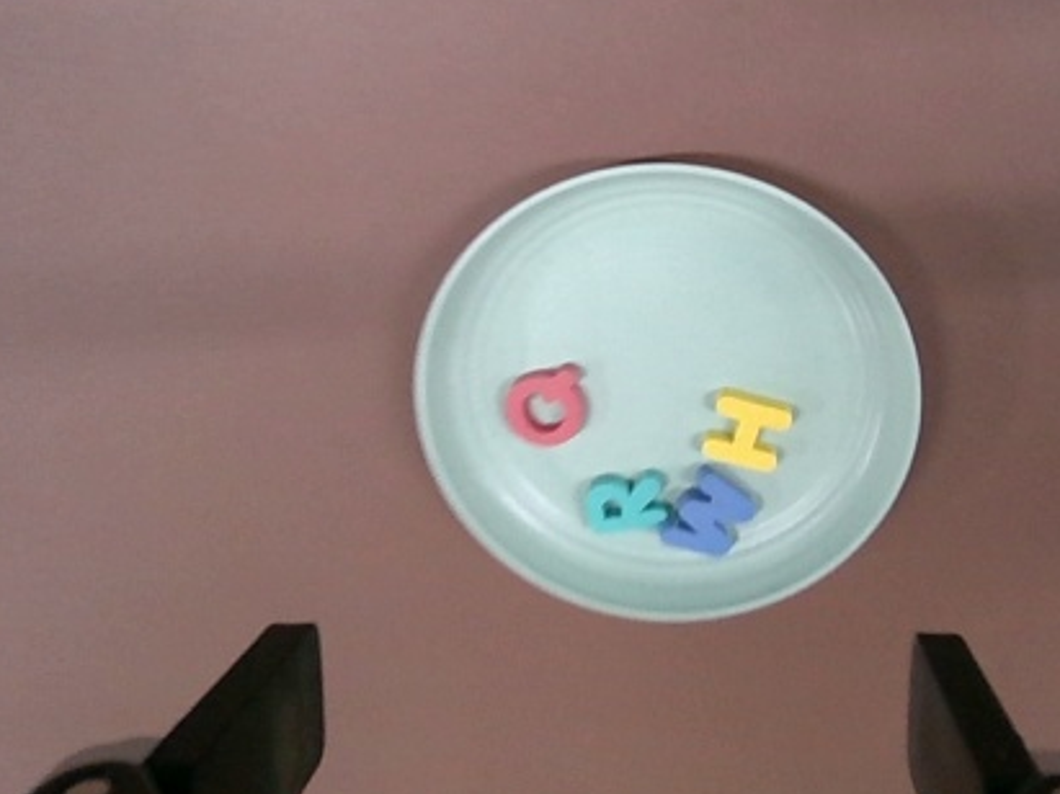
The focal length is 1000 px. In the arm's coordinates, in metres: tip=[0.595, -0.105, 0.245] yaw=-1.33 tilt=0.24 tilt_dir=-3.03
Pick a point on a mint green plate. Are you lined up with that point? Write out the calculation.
Mint green plate: pixel (687, 282)
Going straight down, the gripper lands at: (672, 263)
Gap right in the picture ≈ 0.006 m
Gap up in the picture ≈ -0.008 m
Picture right, in the arm's axes = (cos(yaw), sin(yaw)) = (cos(-1.33), sin(-1.33)) = (0.238, -0.971)
Picture up, in the arm's axes = (-sin(yaw), cos(yaw)) = (0.971, 0.238)
Move = gap right × picture right + gap up × picture up = 0.006 × (0.238, -0.971) + (-0.008) × (0.971, 0.238) = (-0.006, -0.008) m
Target = tip + move = (0.595, -0.105) + (-0.006, -0.008) = (0.589, -0.113) m
Distance to move = √((-0.006)² + (-0.008)²) = 0.010 m
Lined up (within 0.02 m)? 0.010 < 0.02, so yes
